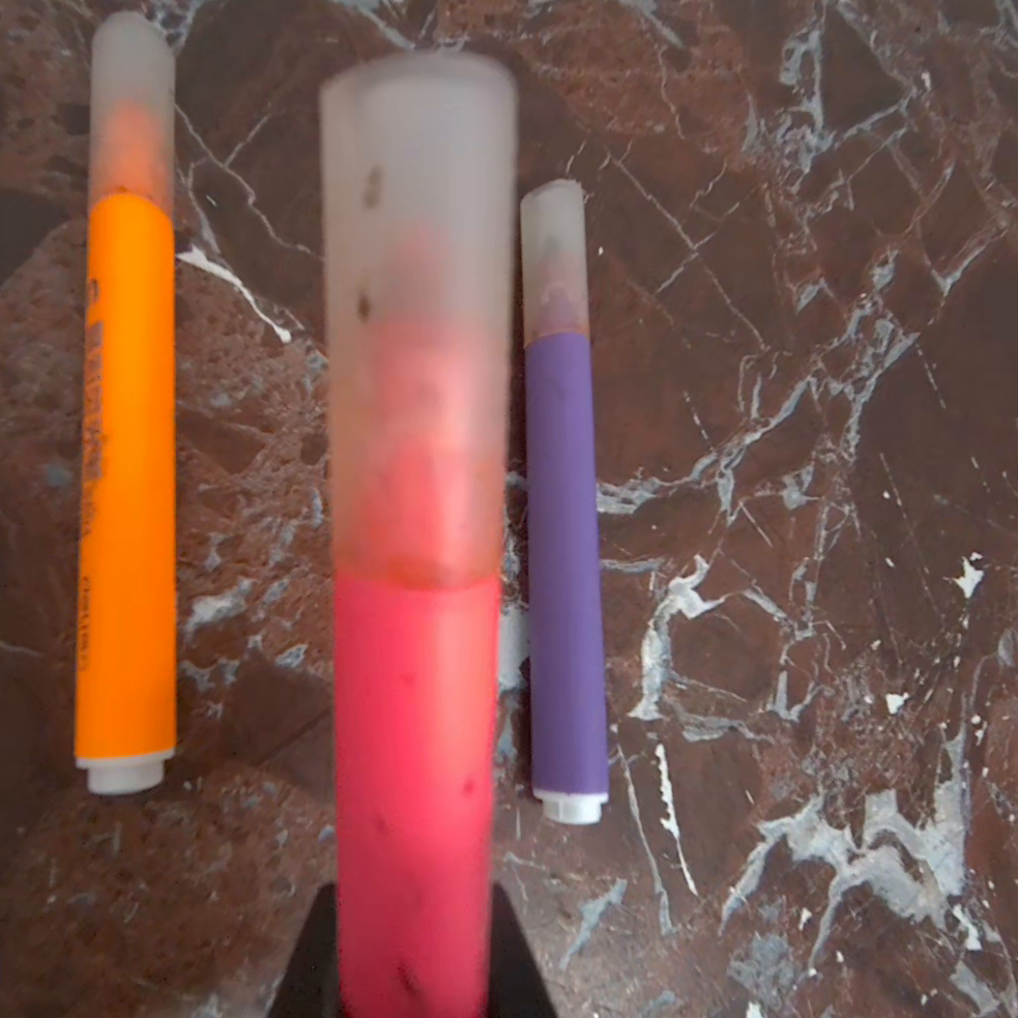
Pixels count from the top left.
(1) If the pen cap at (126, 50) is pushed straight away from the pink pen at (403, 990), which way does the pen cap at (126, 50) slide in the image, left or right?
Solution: left
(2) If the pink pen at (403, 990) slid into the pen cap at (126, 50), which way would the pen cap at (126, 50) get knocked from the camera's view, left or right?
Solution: left
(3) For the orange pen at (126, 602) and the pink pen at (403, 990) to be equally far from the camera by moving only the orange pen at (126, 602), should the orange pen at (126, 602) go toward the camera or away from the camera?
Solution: toward the camera
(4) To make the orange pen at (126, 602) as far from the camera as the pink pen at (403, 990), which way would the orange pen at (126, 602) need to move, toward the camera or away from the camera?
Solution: toward the camera
